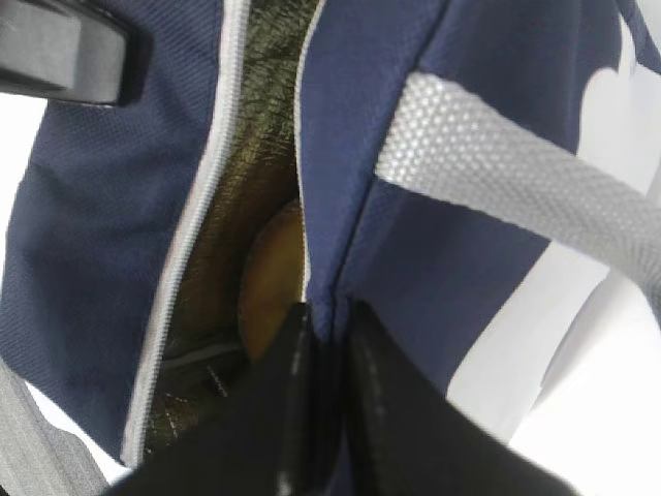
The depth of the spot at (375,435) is 7 cm.
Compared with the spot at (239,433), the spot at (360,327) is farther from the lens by 3 cm.
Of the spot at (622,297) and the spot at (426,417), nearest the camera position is the spot at (426,417).
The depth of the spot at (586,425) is 26 cm.
